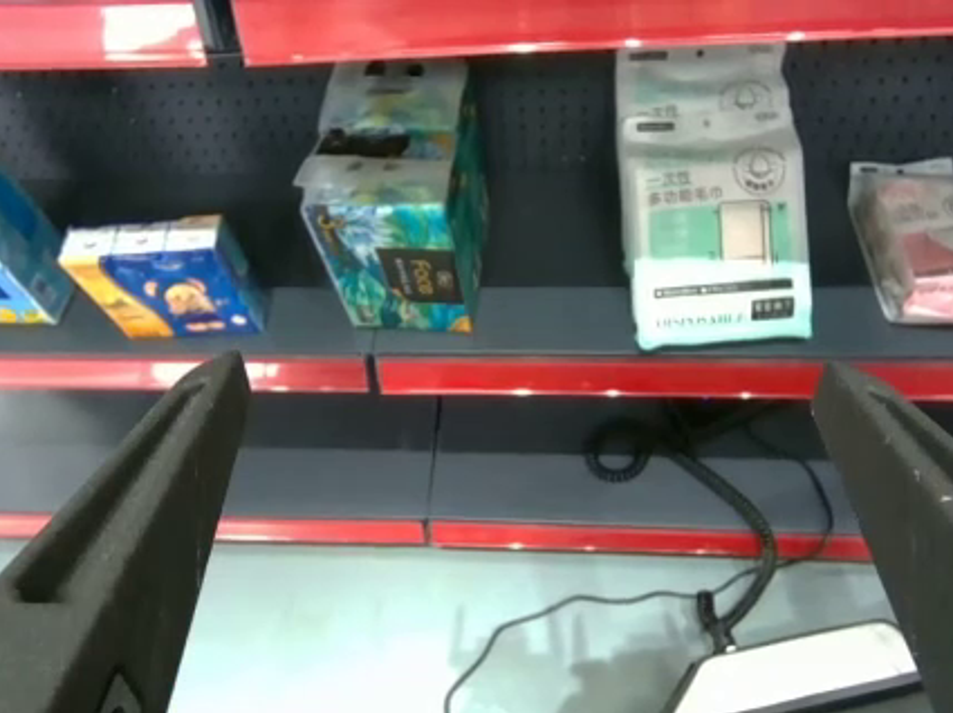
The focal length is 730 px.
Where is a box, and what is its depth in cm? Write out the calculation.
Pixel: (160, 272)
Opposite edges: (78, 282), (248, 273)
Size in pixels = √((248 - 78)² + (282 - 273)²) = 170 px
True size ≈ 16.3 cm
Distance from the camera = focal length · true size / size in pixels = 730 · 16.3 / 170 = 70.0 cm
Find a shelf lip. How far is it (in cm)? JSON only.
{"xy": [75, 34], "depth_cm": 44.8}
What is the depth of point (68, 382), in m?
0.817
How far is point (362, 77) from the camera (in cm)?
71.7
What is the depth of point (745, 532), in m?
1.041
